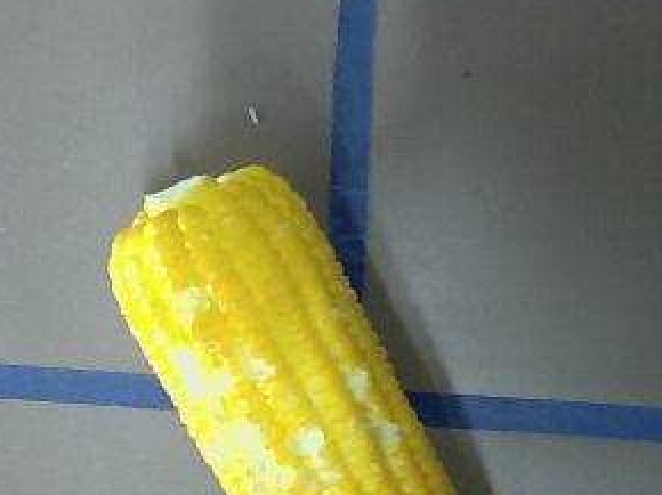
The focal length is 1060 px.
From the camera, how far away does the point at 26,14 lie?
0.27 meters

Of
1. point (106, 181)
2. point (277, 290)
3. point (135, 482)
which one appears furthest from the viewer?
point (135, 482)

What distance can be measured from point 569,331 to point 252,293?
9.3 cm

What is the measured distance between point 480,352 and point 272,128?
0.264ft

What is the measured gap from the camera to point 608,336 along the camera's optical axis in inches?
10.84

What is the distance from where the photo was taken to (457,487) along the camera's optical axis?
0.951 ft

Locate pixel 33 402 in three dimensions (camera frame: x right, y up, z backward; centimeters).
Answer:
(-8.2, -4.3, -29.8)

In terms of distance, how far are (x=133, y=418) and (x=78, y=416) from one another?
0.050 ft

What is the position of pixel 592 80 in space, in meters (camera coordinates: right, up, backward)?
(0.065, 0.042, -0.260)

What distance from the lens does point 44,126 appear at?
0.911ft

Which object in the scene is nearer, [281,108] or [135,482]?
[281,108]

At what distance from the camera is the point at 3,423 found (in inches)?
11.81

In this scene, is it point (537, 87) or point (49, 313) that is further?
point (49, 313)

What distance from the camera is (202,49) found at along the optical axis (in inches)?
10.57

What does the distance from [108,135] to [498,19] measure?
10.4cm

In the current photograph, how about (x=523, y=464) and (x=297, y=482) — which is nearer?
(x=297, y=482)

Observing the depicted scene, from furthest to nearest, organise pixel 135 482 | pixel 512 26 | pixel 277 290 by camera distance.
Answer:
pixel 135 482 > pixel 512 26 > pixel 277 290

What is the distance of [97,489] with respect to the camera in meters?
0.30

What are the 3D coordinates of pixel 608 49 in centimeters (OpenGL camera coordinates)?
(6.9, 4.9, -25.8)

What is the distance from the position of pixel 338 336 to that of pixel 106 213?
0.08 meters

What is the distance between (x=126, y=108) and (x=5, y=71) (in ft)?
0.10

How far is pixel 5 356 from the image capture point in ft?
0.97

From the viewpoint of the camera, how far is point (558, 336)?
277 mm
